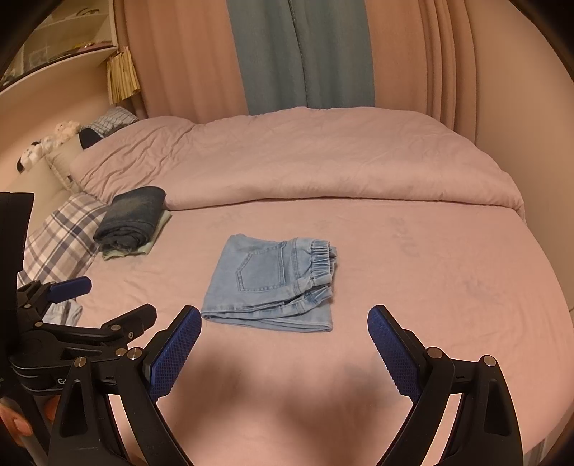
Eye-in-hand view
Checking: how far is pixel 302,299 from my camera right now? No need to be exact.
13 in
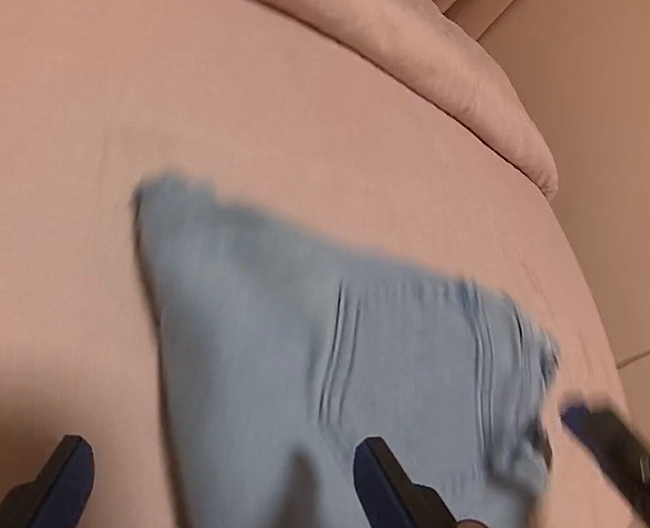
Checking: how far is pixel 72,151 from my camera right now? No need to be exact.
7 in
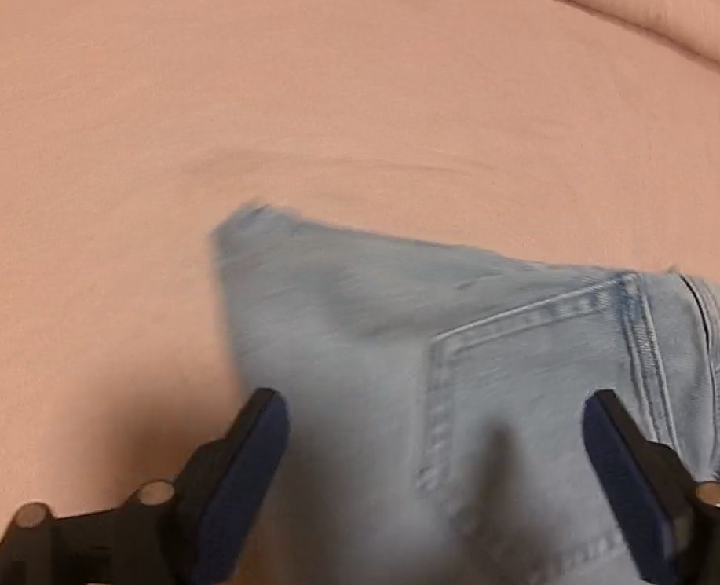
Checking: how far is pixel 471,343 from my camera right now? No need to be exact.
6 in
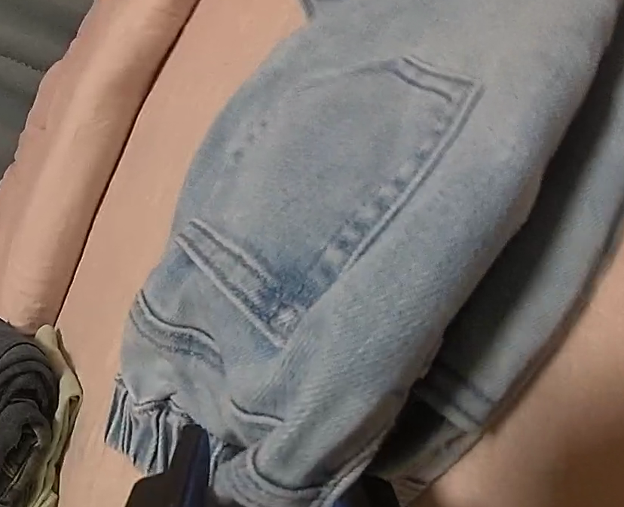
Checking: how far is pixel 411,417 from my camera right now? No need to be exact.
4 in
